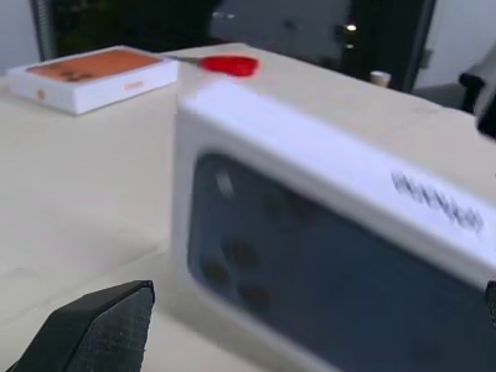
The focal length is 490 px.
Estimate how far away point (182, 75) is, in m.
0.682
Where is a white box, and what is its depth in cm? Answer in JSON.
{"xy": [76, 84], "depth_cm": 50.6}
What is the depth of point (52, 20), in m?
0.926
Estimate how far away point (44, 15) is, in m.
0.910
